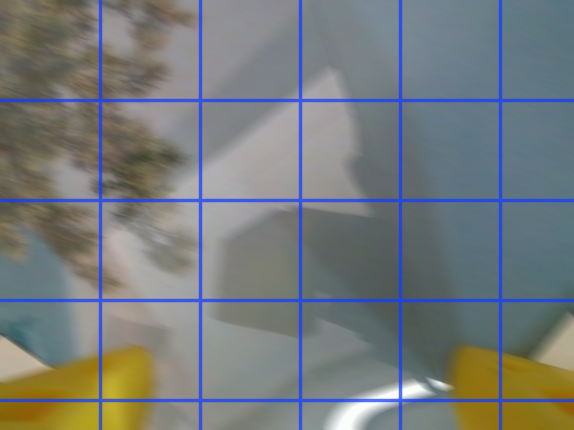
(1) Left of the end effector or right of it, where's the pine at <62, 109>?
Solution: left
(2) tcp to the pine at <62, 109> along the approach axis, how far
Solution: 0.041 m
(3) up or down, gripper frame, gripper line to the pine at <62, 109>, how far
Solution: up: 0.054 m
